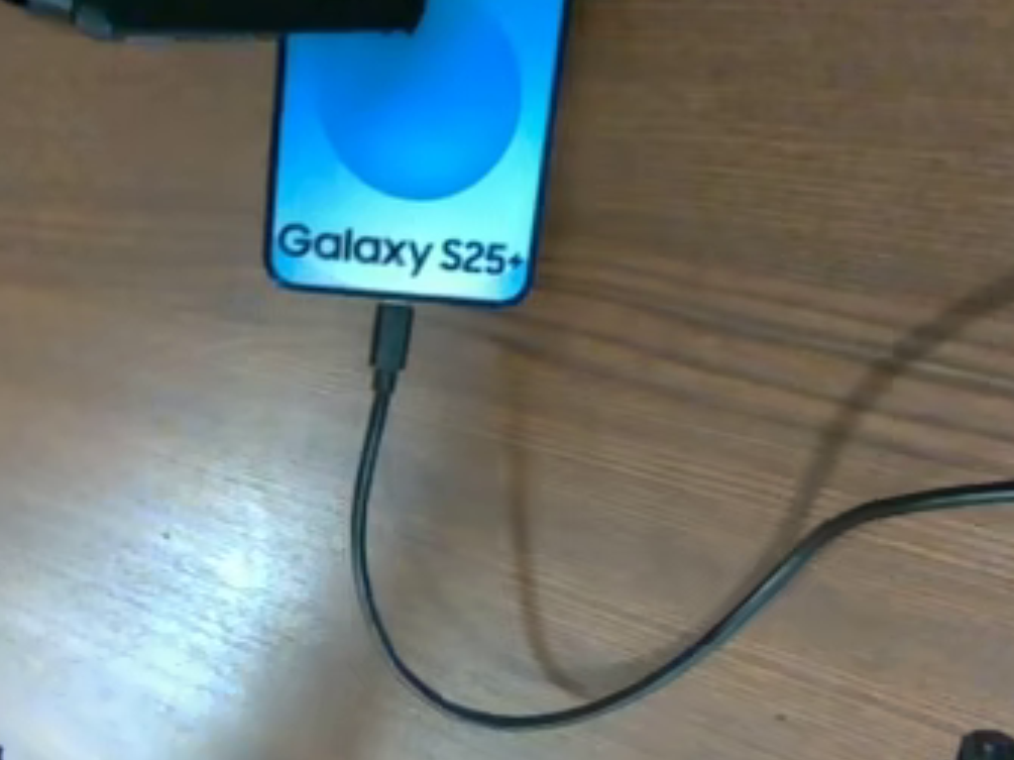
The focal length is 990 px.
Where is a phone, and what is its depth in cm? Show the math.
Position in the image: (413, 113)
Edges: (284, 58), (554, 95)
Size in pixels = √((554 - 284)² + (95 - 58)²) = 273 px
Real size ≈ 7.4 cm
Distance from the camera = focal length · real size / size in pixels = 990 · 7.4 / 273 = 26.8 cm
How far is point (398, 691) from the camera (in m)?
0.352
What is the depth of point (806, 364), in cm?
25.6
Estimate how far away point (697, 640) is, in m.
0.286
